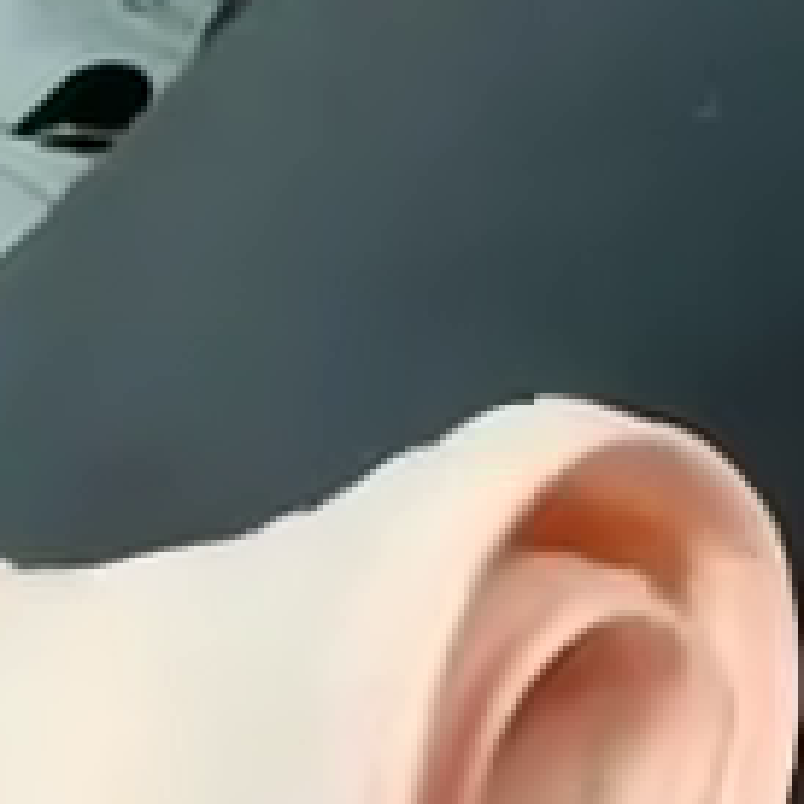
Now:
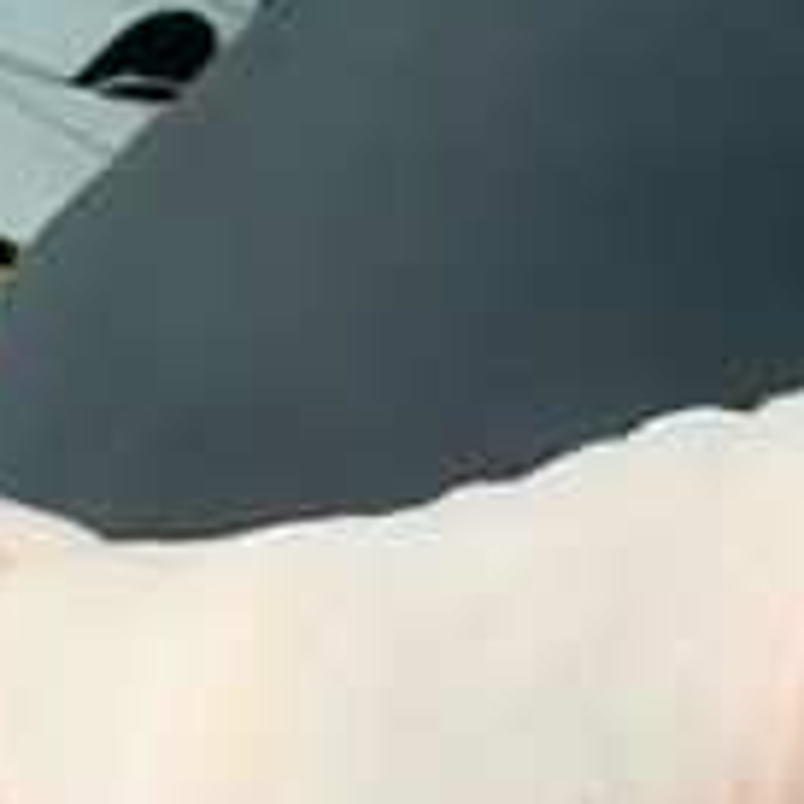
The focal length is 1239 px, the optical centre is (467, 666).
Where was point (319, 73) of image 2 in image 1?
[227, 132]
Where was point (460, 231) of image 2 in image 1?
[338, 282]
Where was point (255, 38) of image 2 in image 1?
[183, 90]
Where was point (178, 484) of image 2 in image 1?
[99, 516]
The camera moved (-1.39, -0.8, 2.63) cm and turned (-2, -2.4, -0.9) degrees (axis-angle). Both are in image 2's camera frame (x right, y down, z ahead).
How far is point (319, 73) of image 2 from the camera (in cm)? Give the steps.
Same point in image 1: (227, 132)
Lens distortion: too large to triangulate
Depth by eye ≈ 31.8 cm
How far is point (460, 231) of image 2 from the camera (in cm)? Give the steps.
Same point in image 1: (338, 282)
Lens distortion: too large to triangulate
Depth by eye ≈ 22.1 cm
